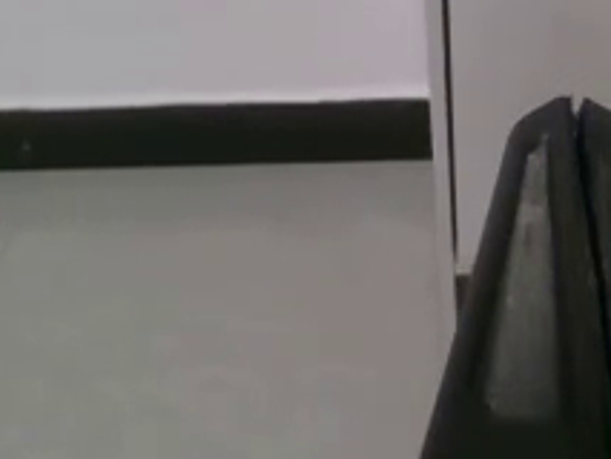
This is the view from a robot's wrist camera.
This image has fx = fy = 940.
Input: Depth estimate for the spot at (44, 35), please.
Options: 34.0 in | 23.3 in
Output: 23.3 in
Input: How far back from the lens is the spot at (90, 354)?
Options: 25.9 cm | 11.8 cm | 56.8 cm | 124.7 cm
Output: 56.8 cm
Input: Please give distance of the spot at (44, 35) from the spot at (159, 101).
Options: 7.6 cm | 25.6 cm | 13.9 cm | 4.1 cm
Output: 7.6 cm
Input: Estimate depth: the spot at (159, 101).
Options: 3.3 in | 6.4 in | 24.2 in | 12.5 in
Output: 24.2 in
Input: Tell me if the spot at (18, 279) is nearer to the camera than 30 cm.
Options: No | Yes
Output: No
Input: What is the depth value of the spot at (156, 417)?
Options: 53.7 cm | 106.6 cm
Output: 53.7 cm
